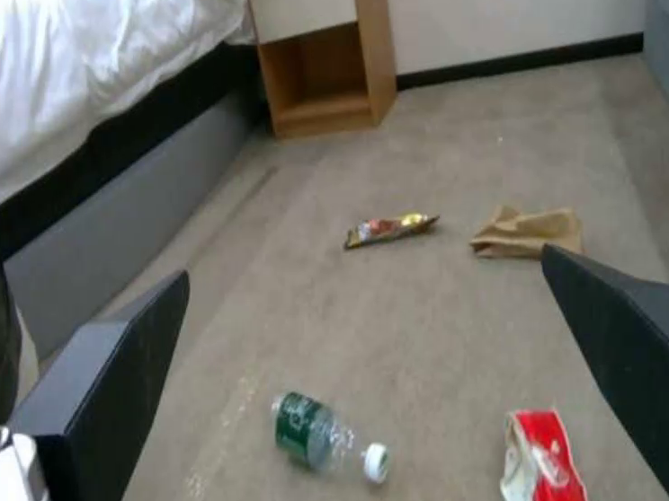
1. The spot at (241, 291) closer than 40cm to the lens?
no
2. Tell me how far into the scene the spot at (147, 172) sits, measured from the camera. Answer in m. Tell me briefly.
The depth of the spot at (147, 172) is 1.143m.
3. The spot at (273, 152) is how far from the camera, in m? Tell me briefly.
Along the camera's viewing axis, the spot at (273, 152) is 1.539m out.
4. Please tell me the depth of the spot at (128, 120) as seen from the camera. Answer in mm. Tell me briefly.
From the viewpoint of this photo, the spot at (128, 120) is 1090mm away.
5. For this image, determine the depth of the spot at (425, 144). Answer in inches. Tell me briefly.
From the viewpoint of this photo, the spot at (425, 144) is 50.3in away.
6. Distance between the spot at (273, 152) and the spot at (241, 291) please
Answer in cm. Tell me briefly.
The 3D distance between the spot at (273, 152) and the spot at (241, 291) comes to 67.7cm.
